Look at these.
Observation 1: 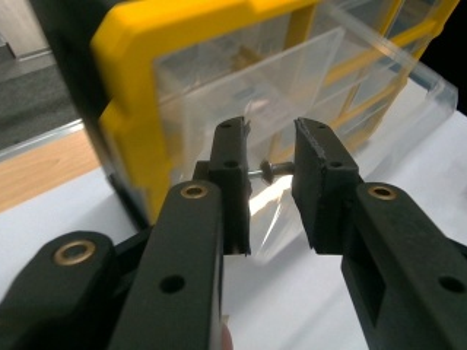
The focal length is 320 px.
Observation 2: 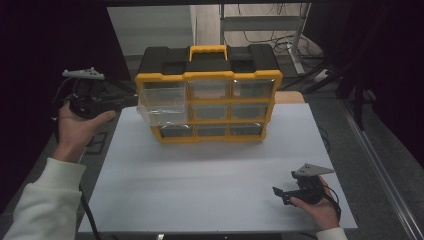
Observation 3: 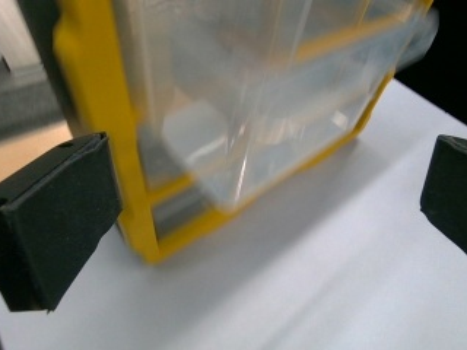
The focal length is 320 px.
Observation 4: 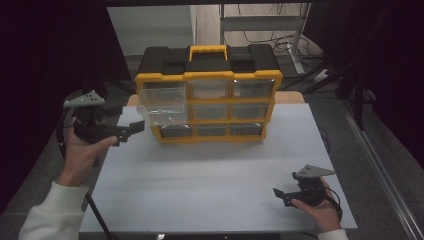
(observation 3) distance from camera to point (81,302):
33 cm
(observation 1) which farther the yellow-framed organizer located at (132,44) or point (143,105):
point (143,105)
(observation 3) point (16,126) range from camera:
138 cm
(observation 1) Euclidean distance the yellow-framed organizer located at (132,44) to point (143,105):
3 cm
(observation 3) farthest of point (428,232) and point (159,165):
point (428,232)
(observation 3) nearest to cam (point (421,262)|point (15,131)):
point (421,262)
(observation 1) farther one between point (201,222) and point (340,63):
point (340,63)
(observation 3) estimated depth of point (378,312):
35 cm
